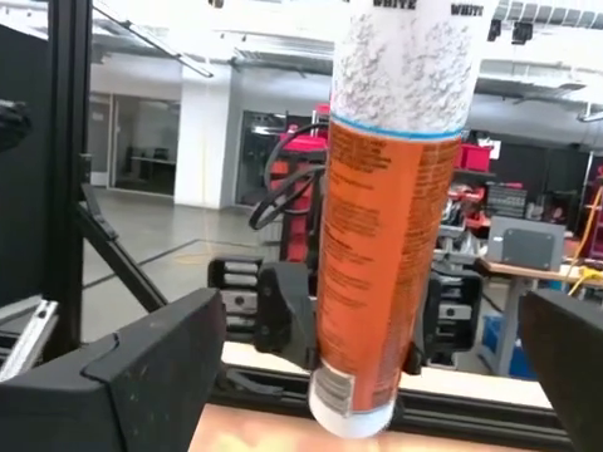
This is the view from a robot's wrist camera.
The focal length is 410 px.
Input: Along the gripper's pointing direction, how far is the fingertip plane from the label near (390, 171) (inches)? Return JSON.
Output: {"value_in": 1.5}
